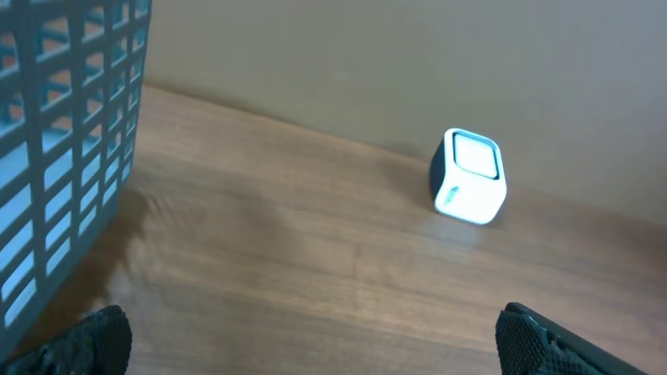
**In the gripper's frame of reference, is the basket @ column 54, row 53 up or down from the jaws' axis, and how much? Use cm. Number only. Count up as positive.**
6.1

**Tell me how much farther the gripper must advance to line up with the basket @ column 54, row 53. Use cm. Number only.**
9.7

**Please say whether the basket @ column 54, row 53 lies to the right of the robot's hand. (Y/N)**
N

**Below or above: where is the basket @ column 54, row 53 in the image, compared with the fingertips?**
above

